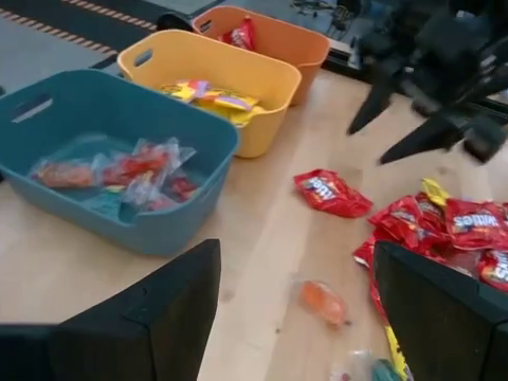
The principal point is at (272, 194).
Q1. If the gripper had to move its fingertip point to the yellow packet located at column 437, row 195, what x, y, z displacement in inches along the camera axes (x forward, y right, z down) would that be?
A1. (11.5, 7.2, -0.7)

